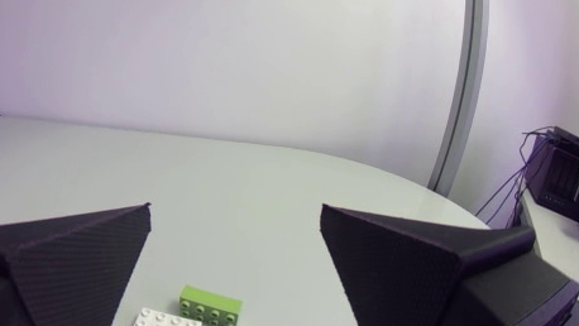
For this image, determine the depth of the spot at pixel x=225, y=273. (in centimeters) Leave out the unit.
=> 33.9
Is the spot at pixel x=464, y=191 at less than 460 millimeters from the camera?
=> No
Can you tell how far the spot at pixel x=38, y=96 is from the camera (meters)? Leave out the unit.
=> 0.643
